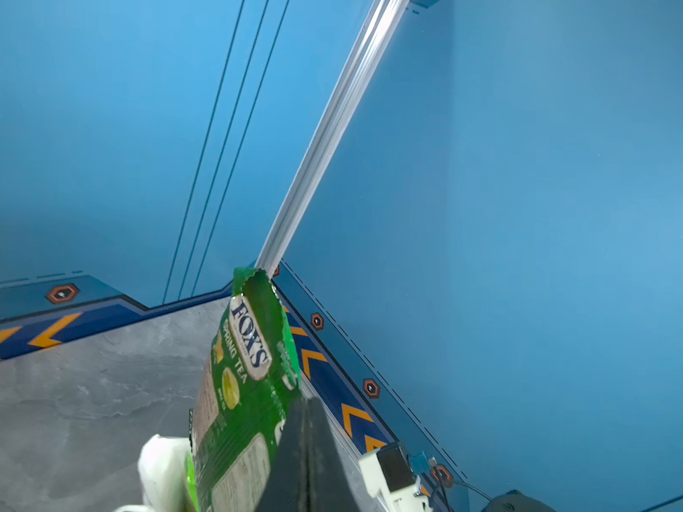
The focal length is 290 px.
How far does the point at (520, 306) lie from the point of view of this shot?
around 51.8 cm
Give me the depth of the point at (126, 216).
around 44.9 cm
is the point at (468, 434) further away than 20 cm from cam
yep
